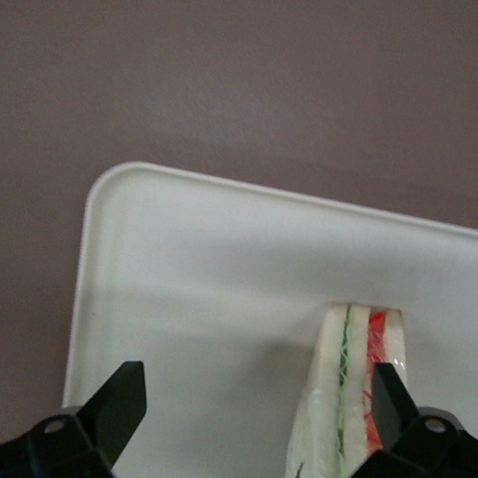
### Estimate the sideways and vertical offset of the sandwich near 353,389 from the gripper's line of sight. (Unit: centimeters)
4.4 cm to the right; 2.5 cm down

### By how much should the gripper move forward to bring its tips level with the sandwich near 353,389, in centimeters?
approximately 2.5 cm

